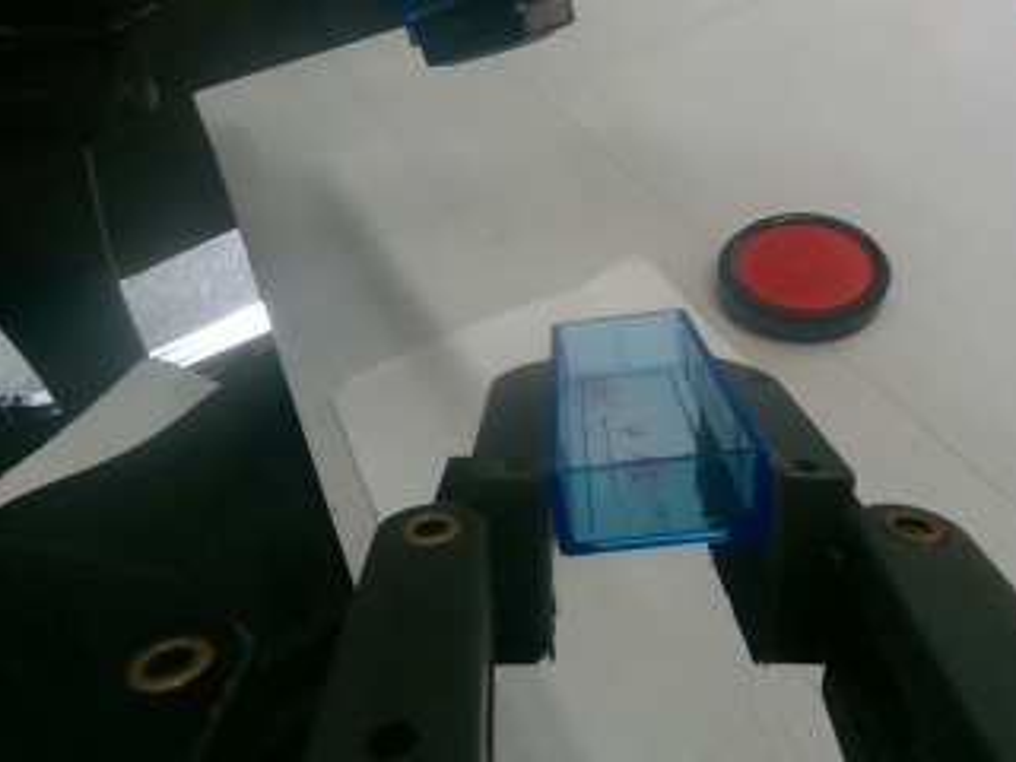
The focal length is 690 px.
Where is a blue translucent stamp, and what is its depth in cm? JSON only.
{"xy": [658, 452], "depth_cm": 8.2}
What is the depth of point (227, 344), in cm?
124.9
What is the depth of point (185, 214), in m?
1.20
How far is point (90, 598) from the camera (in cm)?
23.7
